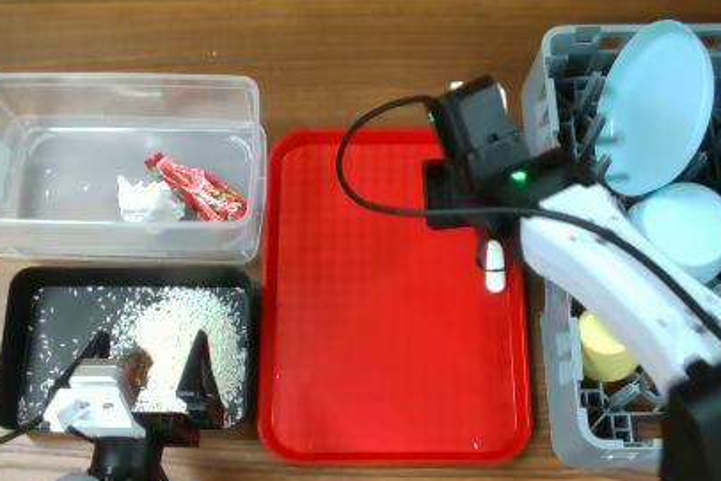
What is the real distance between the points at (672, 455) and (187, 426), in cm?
41.7
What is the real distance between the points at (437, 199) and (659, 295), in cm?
31.6
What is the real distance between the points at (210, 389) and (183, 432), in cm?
5.5
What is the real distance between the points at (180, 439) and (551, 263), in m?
0.35
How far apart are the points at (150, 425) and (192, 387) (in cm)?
4.6
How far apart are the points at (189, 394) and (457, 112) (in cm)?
32.2
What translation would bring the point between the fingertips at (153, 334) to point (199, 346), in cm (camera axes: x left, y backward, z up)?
-4.9, 2.8, -1.0
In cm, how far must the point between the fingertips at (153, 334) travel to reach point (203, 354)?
5.9
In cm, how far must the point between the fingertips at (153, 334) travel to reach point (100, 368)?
6.0
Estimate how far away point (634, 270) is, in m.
0.52
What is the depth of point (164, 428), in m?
0.68
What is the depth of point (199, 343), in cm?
72.9
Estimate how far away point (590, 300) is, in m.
0.56
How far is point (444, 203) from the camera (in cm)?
78.0
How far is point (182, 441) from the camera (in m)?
0.72
